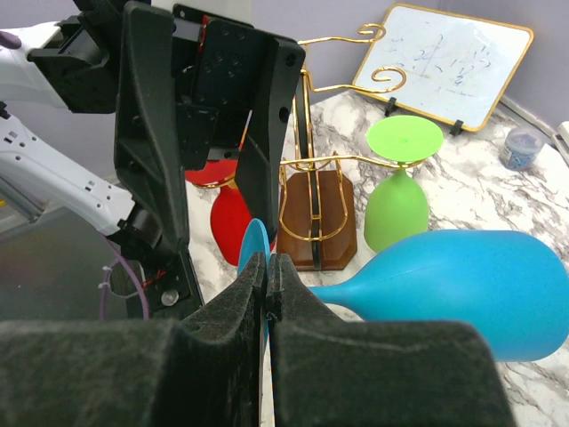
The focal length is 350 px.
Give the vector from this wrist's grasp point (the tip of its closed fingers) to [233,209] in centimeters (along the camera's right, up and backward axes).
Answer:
(-5.9, 2.5, -28.7)

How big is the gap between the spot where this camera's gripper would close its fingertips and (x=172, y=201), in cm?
6.8

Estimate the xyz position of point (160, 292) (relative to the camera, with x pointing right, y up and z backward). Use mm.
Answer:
(-217, -133, -602)

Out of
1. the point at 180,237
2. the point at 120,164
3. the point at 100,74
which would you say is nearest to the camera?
the point at 180,237

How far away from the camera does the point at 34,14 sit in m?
0.545

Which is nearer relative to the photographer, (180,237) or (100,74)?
(180,237)

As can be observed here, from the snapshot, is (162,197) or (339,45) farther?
(339,45)

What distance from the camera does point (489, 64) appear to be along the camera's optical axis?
674 millimetres

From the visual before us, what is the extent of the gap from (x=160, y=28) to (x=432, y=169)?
606mm

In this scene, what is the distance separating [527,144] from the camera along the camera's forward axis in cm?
61.1

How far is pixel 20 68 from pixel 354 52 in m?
0.711

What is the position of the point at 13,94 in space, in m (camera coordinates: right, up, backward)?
(-0.261, 0.115, -0.331)

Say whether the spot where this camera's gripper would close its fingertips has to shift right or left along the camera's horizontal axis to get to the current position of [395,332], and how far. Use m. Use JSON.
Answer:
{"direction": "right", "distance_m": 0.017}

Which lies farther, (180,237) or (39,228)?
(39,228)

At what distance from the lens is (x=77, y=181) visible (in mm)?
475

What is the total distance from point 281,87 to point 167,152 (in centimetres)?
8.0

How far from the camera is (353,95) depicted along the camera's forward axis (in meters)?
0.835

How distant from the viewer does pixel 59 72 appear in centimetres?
28.8

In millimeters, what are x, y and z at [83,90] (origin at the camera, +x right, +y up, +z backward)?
(-172, 106, -293)

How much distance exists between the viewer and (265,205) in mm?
212

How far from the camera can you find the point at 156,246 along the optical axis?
579mm

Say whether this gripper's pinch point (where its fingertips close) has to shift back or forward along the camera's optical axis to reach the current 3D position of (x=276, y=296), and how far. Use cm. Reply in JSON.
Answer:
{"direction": "back", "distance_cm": 5.4}

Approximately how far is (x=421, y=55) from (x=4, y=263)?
969 millimetres

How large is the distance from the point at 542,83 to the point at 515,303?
0.692 meters

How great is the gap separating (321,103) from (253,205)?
673 mm

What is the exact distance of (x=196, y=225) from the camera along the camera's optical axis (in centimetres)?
68.3

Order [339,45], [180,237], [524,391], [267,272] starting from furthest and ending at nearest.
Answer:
[339,45], [524,391], [180,237], [267,272]
